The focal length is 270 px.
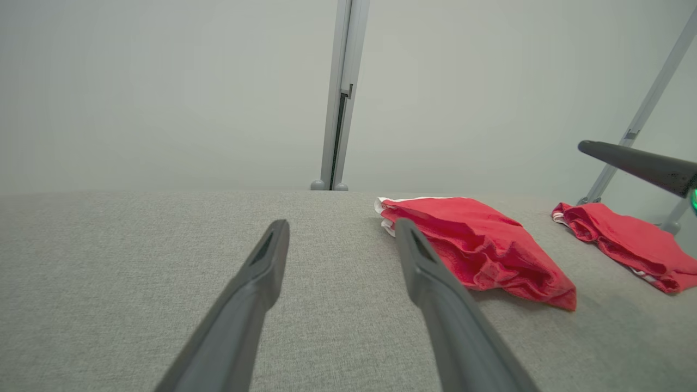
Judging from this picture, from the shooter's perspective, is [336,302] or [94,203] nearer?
[336,302]

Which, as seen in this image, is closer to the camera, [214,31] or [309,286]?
[309,286]

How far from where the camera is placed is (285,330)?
20.4 centimetres

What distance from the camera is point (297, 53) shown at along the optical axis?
59.6cm

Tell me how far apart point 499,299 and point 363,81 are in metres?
0.57

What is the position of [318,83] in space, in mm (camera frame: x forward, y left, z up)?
(639, 76, 299)

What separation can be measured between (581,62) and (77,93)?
4.159 feet

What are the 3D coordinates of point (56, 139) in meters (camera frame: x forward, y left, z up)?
(0.566, 0.658, 0.154)

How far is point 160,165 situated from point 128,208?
0.40m

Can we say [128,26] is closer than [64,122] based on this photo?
Yes

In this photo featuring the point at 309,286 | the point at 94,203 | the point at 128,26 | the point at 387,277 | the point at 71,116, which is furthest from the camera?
the point at 71,116

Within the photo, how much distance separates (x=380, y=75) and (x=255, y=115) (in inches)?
12.56

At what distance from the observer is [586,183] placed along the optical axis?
39.26 inches

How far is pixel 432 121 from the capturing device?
2.425ft

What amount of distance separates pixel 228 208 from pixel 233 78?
1.291ft

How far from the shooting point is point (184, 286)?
22.6cm

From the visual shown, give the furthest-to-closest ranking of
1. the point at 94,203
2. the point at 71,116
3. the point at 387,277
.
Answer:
the point at 71,116
the point at 94,203
the point at 387,277

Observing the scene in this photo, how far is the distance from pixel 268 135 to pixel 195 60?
21.5 centimetres

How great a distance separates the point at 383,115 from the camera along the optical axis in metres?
0.70

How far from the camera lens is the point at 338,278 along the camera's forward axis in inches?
10.10

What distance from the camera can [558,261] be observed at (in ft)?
1.10

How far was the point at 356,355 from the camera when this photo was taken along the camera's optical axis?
7.67 inches

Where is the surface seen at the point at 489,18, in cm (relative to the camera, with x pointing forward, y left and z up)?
(63.4, -33.9, 46.1)
